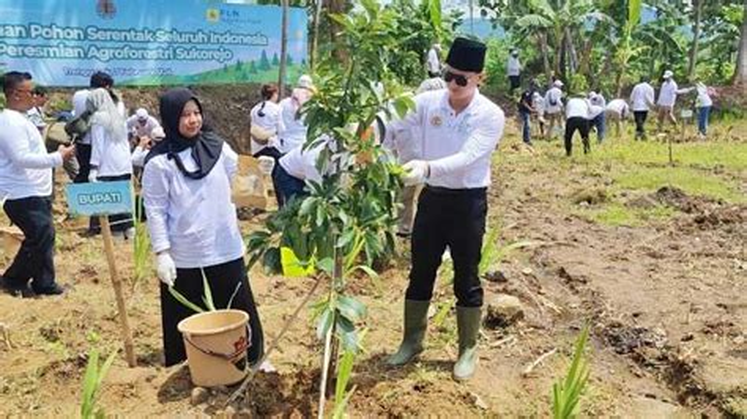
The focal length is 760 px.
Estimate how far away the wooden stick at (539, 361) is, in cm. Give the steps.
Edges: (522, 375), (555, 347)
Physical size ≈ 23.4 cm
Size in the image = √((555 - 522)² + (375 - 347)²) = 43 px
Depth = focal length × physical size / size in the image = 760 × 23.4 / 43 = 413.6 cm
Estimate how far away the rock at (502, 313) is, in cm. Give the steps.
Edges: (486, 311), (524, 311)
Physical size ≈ 23.1 cm
Size in the image = 524 - 486 = 38 px
Depth = focal length × physical size / size in the image = 760 × 23.1 / 38 = 462.0 cm
